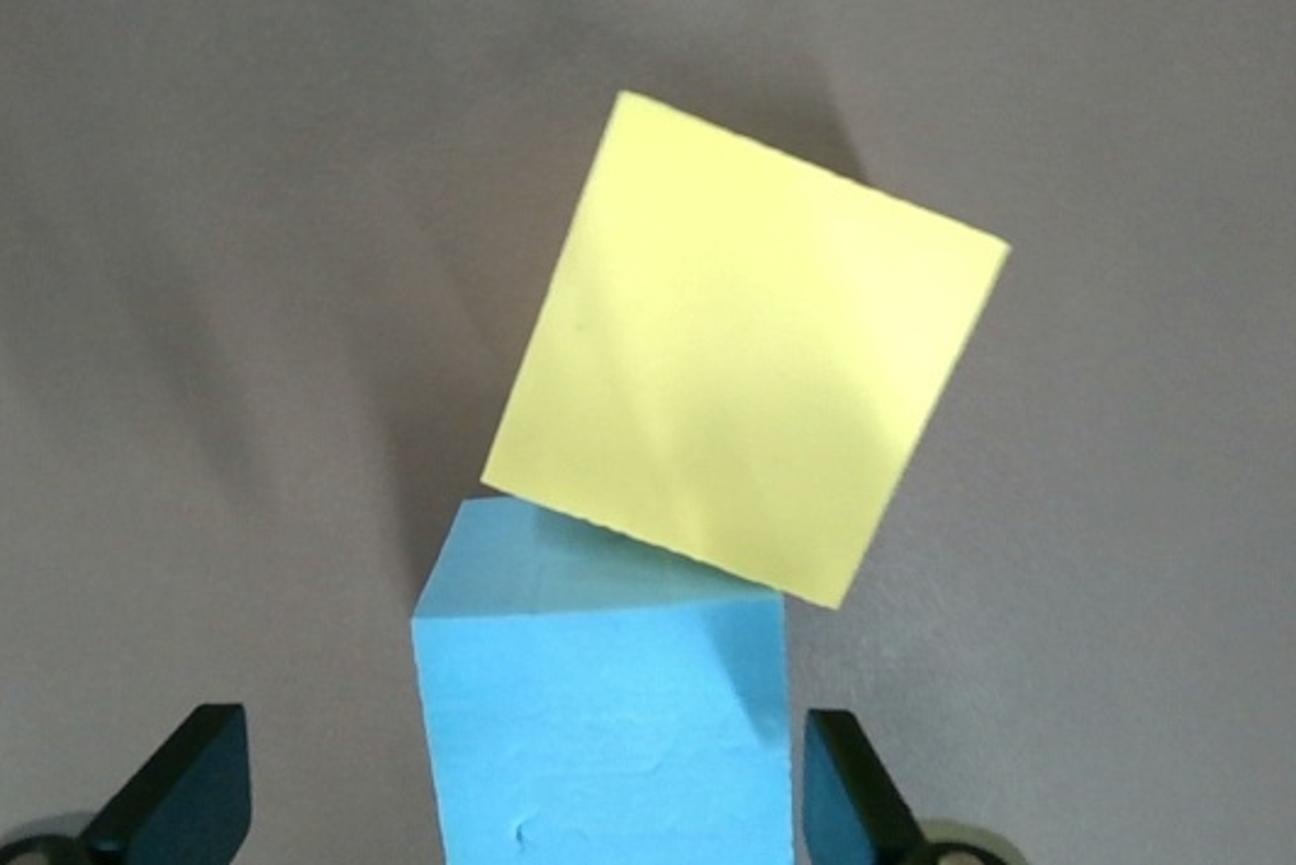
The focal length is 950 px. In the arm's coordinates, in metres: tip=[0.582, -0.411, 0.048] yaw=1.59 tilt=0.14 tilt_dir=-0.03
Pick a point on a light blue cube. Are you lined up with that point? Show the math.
Light blue cube: at (607, 749)
Where the gripper would land: (525, 761)
Offset right in the image ≈ 0.014 m
Offset up in the image ≈ 0.010 m
Image right, in the arm's axes = (cos(yaw), sin(yaw)) = (cos(1.59), sin(1.59)) = (-0.019, 1.000)
Image up, in the arm's axes = (-sin(yaw), cos(yaw)) = (-1.000, -0.019)
Move = offset right · image right + offset up · image up = 0.014 · (-0.019, 1.000) + 0.010 · (-1.000, -0.019) = (-0.010, 0.014) m
Target = tip + move = (0.582, -0.411) + (-0.010, 0.014) = (0.572, -0.397) m
Distance to move = √((-0.010)² + 0.014²) = 0.017 m
Lined up (within 0.02 m)? 0.017 < 0.02, so yes
